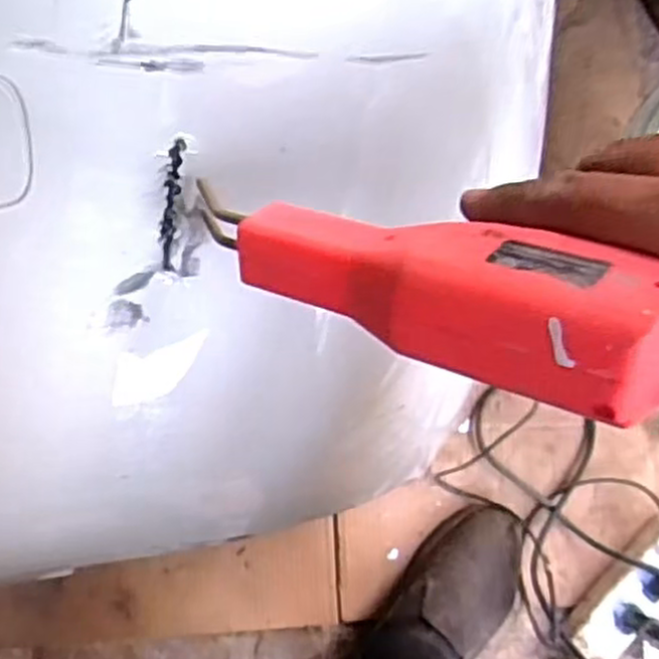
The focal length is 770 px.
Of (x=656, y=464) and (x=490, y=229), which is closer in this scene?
(x=490, y=229)

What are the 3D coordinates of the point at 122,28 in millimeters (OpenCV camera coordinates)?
(-84, -120, 317)

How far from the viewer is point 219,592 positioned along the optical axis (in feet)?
2.292

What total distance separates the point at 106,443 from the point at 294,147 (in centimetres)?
18.3

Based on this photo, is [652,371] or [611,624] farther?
[611,624]

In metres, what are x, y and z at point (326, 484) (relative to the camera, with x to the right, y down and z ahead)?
(-0.002, 0.108, 0.527)

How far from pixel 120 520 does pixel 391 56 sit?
11.48 inches

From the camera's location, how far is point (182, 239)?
383 millimetres

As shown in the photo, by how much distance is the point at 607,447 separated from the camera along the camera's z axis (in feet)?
2.633

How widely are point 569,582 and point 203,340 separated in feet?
1.786

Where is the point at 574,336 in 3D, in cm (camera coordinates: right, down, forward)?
(7.4, 0.3, 24.4)

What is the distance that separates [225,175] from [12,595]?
1.577 ft

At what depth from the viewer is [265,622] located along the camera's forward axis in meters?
0.706

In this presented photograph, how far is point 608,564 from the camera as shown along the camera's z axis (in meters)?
0.779

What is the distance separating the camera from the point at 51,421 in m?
0.387

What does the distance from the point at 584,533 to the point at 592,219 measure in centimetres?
59.0

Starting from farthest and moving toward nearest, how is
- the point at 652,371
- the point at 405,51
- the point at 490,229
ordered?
the point at 405,51 → the point at 490,229 → the point at 652,371

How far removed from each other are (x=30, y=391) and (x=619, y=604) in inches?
24.56

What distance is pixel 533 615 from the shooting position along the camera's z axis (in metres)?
0.760

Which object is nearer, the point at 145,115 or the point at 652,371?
the point at 652,371

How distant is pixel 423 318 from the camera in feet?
0.898

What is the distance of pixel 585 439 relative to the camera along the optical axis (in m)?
0.805

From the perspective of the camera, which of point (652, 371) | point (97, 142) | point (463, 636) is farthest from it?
point (463, 636)
